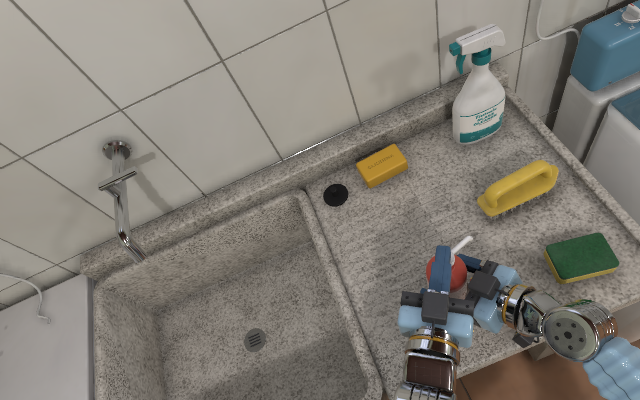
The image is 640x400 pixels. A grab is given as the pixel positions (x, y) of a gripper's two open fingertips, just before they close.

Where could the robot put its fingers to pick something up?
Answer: [[567, 238], [591, 283]]

